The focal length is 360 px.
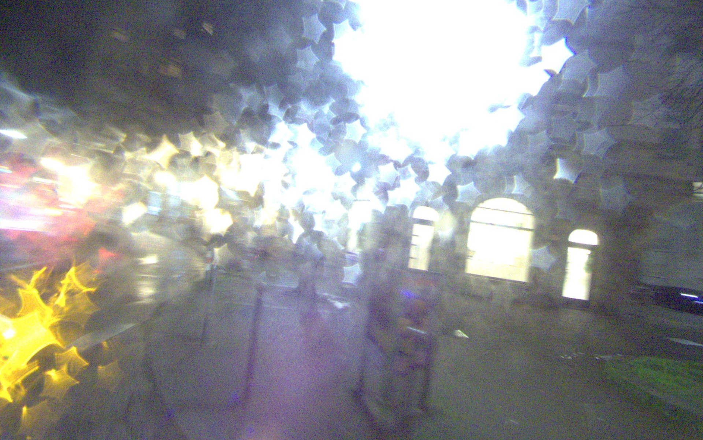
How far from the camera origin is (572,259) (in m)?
11.9

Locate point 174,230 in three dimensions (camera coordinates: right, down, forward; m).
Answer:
(-9.73, 0.06, 19.70)

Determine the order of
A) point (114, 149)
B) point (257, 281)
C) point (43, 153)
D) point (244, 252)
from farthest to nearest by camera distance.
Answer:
point (43, 153) > point (114, 149) > point (244, 252) > point (257, 281)

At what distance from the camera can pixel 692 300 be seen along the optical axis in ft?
71.1

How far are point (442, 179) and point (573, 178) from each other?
14.7 ft

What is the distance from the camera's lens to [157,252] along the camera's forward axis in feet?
39.9

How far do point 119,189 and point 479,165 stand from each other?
33.3 meters

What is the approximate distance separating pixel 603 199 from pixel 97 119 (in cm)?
4000

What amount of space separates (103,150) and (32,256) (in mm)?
23449

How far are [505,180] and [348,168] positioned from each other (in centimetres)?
627

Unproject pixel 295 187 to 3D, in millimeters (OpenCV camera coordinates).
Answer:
(-3294, -2336, 20616)

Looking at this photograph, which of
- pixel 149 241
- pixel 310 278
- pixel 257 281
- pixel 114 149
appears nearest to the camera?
pixel 310 278

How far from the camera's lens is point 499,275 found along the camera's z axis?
1493 centimetres

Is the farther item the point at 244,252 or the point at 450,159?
the point at 450,159

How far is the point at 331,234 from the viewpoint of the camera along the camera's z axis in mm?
16002

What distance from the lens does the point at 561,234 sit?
1236 centimetres

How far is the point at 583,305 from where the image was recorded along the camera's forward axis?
12.6 metres

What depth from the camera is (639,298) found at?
765 inches

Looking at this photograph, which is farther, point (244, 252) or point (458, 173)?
point (458, 173)

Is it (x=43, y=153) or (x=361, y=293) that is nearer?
(x=361, y=293)

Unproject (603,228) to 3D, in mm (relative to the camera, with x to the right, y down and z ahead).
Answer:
(8523, -33, 12318)

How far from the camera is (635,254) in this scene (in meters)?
12.0

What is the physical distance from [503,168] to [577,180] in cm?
253
